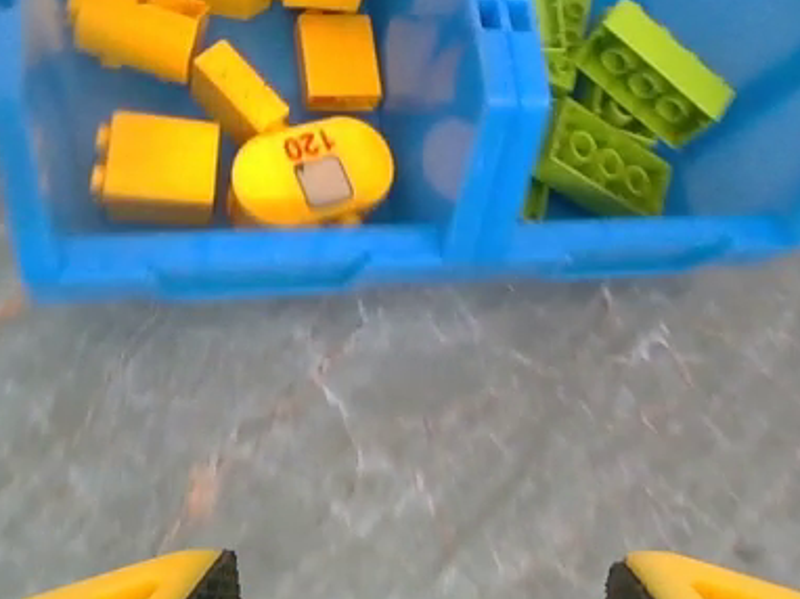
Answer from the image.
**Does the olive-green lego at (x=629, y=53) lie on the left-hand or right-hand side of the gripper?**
right

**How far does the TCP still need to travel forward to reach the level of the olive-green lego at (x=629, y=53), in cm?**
29.3 cm

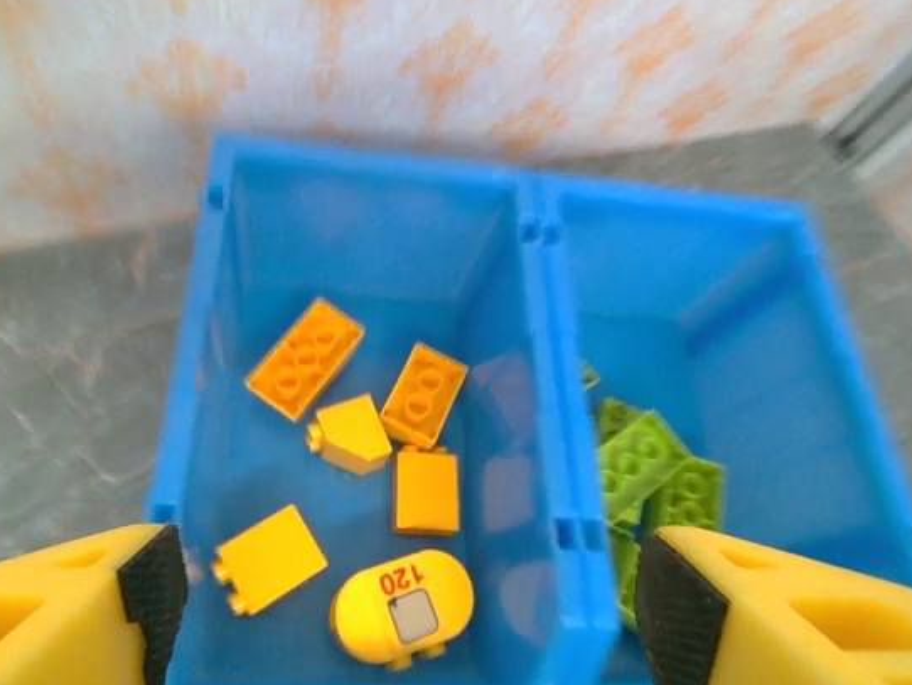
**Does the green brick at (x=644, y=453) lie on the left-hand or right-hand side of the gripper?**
right

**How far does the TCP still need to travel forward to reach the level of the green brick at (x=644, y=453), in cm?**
21.8 cm

